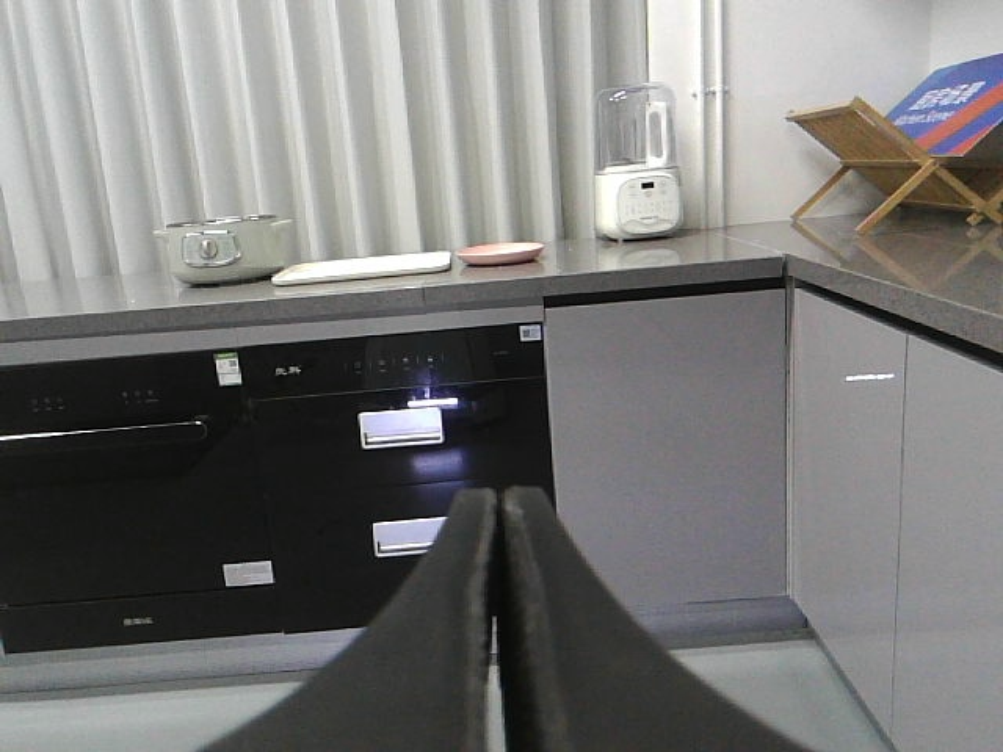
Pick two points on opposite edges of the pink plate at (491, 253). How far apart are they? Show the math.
Physical size ≈ 18.9 cm
Endpoints: (456, 253), (541, 253)
Apparent size = 541 − 456 = 85 px
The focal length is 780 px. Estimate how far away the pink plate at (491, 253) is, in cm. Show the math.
Depth = focal length × physical size / apparent size = 780 × 18.9 / 85 = 173.4 cm
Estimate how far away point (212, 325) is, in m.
1.48
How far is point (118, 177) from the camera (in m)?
2.06
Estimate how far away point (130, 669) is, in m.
1.68
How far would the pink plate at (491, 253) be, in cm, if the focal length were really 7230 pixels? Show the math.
Depth = focal length × physical size / apparent size = 7230 × 18.9 / 85 = 1607.6 cm
